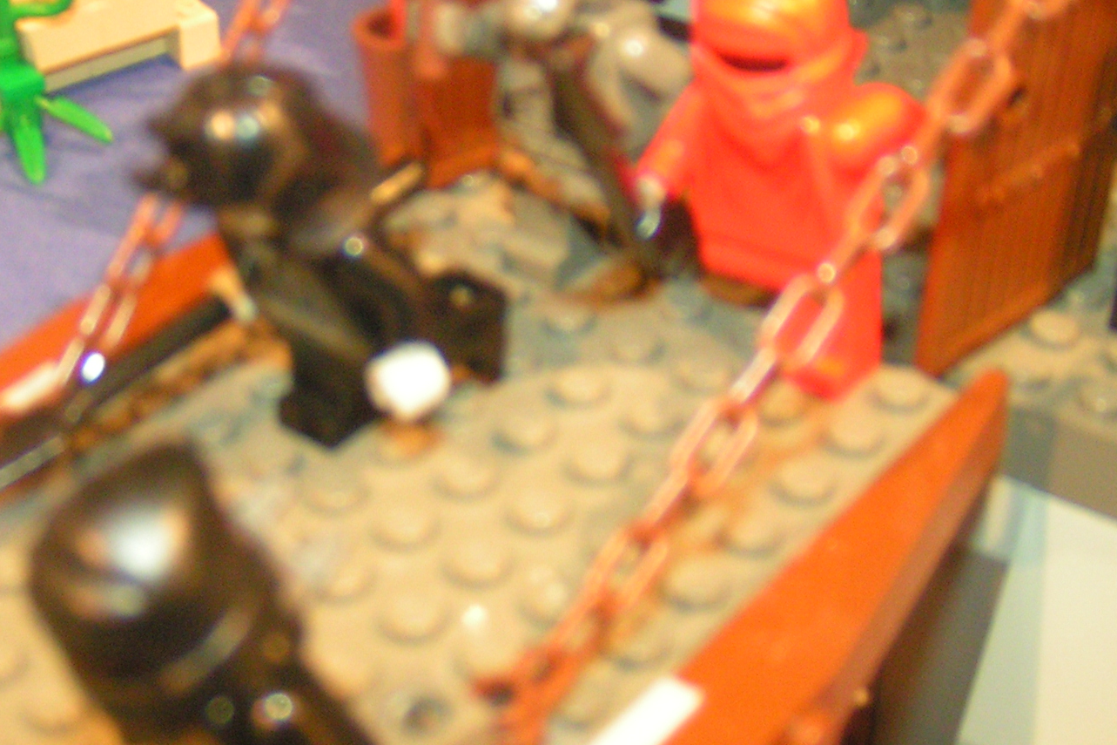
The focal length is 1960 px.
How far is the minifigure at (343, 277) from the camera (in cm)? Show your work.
Endpoints: (179, 96), (372, 419)
Actual size: about 3.2 cm
Size in pixels = sqrt((372 - 179)^2 + (419 - 96)^2) = 376 px
Distance from the camera = focal length * actual size / size in pixels = 1960 * 3.2 / 376 = 16.7 cm
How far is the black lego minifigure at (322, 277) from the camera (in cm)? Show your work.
Endpoints: (181, 94), (374, 416)
Actual size: about 3.2 cm
Size in pixels = sqrt((374 - 181)^2 + (416 - 94)^2) = 375 px
Distance from the camera = focal length * actual size / size in pixels = 1960 * 3.2 / 375 = 16.7 cm
